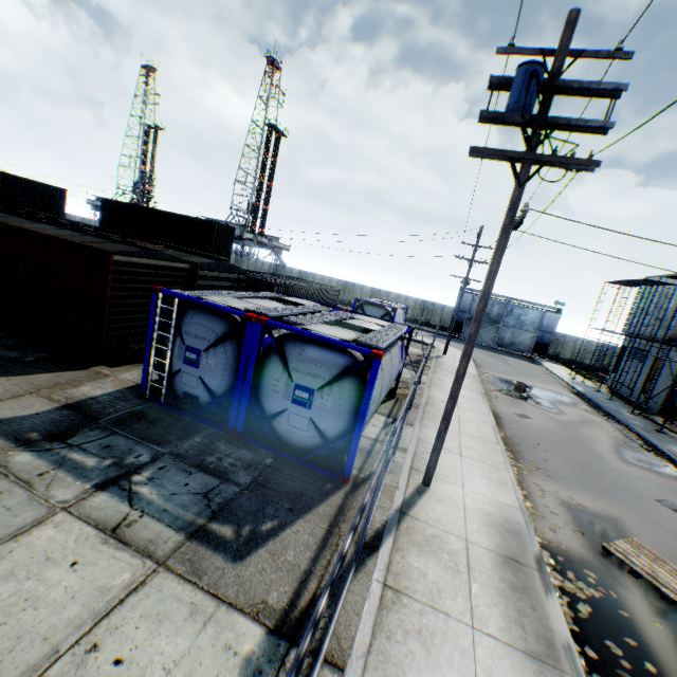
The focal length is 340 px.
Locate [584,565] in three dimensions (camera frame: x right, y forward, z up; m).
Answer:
(5.05, 6.96, -4.66)

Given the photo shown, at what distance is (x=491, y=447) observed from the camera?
1117cm

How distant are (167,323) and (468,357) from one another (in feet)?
24.3

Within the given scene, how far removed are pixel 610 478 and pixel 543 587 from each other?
26.3 feet

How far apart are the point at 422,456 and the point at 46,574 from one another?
8006 mm

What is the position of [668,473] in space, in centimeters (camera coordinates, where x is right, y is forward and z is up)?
(1287, 1322, -527)

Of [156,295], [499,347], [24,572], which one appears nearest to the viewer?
[24,572]

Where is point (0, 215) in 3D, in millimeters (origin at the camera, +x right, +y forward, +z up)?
(-11880, 11898, 4332)

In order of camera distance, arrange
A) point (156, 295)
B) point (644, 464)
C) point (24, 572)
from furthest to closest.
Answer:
point (644, 464) → point (156, 295) → point (24, 572)

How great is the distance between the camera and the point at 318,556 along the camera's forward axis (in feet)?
17.7

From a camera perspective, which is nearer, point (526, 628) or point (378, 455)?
point (526, 628)

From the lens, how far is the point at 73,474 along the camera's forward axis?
591 centimetres

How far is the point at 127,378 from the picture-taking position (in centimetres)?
1002

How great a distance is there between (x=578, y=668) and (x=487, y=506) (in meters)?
3.31

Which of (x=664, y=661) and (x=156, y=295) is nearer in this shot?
(x=664, y=661)

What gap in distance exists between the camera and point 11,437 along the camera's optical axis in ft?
21.2

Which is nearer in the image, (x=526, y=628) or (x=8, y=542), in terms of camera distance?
(x=8, y=542)

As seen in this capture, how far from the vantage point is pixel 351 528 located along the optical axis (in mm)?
3145

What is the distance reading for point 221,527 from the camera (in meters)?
5.54

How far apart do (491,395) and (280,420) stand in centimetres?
1466

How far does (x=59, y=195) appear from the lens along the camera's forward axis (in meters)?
30.8

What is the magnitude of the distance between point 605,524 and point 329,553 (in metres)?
7.75

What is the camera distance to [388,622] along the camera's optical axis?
4629mm
